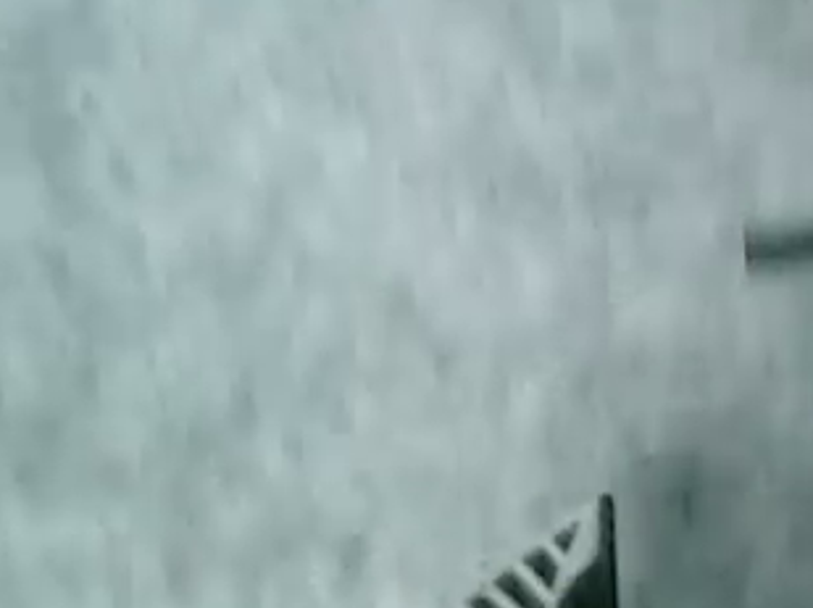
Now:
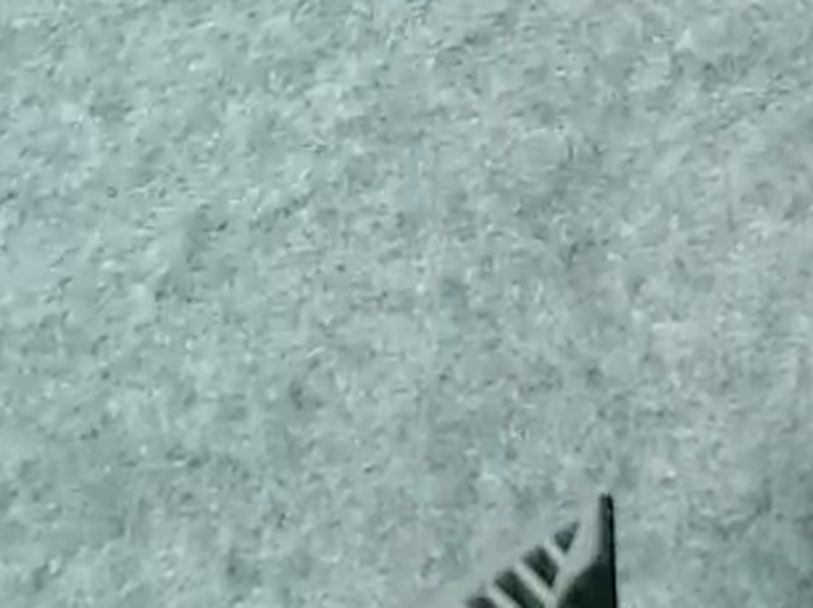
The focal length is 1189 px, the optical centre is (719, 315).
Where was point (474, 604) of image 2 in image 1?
on the gripper
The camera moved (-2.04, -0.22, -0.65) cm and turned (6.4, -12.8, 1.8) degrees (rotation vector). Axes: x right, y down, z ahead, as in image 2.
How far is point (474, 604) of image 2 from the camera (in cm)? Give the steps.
In image 1: it moves with the camera, so can't triangulate
Estimated depth ≈ 10.6 cm
